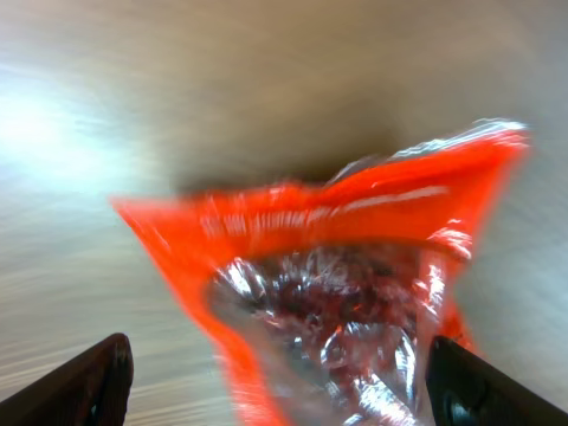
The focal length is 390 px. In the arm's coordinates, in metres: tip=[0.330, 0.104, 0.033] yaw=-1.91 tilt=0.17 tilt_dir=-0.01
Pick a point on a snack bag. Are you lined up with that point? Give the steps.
Snack bag: at (310, 270)
Spot straight below the gripper: (285, 286)
Gap right in the image ~ 0.008 m
Gap up in the image ~ 0.007 m
Image right, in the arm's axes = (cos(yaw), sin(yaw)) = (cos(-1.91), sin(-1.91)) = (-0.333, -0.943)
Image up, in the arm's axes = (-sin(yaw), cos(yaw)) = (0.943, -0.333)
Move = gap right * image right + gap up * image up = 0.008 * (-0.333, -0.943) + 0.007 * (0.943, -0.333) = (0.004, -0.010) m
New position = tip + move = (0.330, 0.104) + (0.004, -0.010) = (0.334, 0.094) m
Length of the move = sqrt(0.004**2 + (-0.010)**2) = 0.011 m
Lined up (within 0.02 m)? 0.011 < 0.02, so yes
